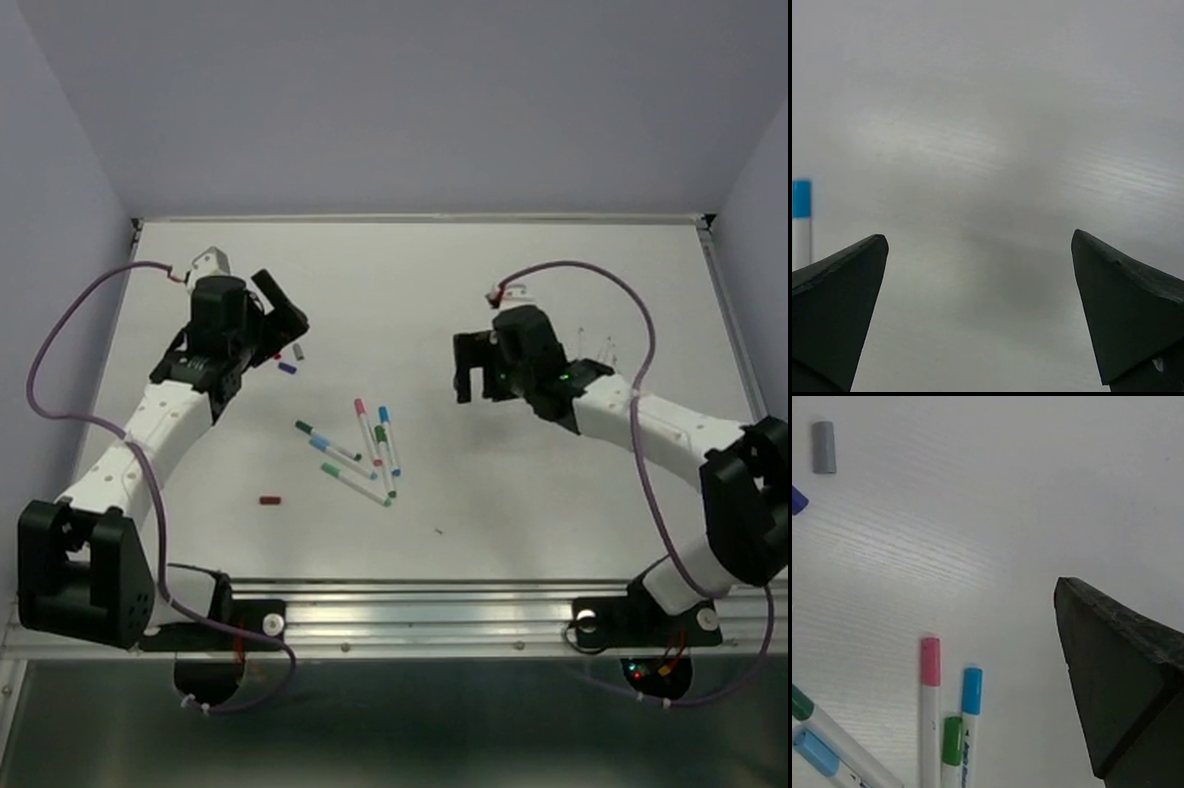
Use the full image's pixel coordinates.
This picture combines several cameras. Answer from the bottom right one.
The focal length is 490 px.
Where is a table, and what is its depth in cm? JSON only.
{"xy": [1037, 413], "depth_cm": 37.5}
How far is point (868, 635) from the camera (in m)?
0.308
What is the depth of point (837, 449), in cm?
29.7
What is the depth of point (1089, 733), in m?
0.119
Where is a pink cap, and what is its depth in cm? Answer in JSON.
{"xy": [931, 661], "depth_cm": 32.5}
